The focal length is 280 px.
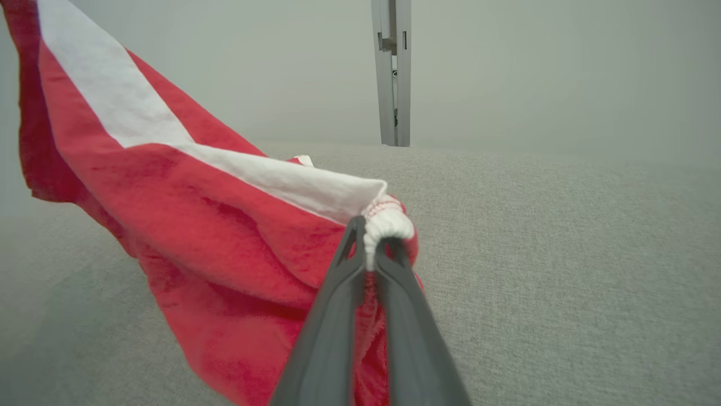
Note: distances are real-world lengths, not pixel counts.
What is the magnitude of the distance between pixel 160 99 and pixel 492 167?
33.7 centimetres

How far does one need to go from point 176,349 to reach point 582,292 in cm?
28.4

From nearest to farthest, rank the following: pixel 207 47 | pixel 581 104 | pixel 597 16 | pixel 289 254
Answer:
1. pixel 289 254
2. pixel 597 16
3. pixel 581 104
4. pixel 207 47

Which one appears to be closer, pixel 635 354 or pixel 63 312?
pixel 635 354

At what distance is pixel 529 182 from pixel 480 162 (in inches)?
2.78

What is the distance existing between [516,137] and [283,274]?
671 millimetres

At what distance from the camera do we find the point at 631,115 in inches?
21.67

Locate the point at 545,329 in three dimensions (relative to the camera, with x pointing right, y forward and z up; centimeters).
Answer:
(11.6, 17.0, -8.0)

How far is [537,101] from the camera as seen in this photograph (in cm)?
59.0

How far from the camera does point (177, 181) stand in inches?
5.77

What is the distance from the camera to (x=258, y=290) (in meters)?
0.137

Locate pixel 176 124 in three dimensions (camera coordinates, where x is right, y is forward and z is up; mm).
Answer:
(-111, 166, 46)

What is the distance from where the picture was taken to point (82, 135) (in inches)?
5.76

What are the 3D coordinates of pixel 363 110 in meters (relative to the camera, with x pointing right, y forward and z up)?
(0.010, 0.719, 0.233)

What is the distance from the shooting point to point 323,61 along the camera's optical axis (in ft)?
2.229

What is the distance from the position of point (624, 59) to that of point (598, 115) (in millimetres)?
110

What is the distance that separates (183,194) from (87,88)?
0.292 feet

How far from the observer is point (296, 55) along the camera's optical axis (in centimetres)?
69.0

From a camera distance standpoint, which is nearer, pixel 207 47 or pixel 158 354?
pixel 158 354

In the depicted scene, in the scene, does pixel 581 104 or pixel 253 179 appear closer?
pixel 253 179

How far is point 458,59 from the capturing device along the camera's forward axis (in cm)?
59.2

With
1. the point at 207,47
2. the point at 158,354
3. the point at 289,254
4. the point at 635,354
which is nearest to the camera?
the point at 289,254

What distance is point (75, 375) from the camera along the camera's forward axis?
184 millimetres
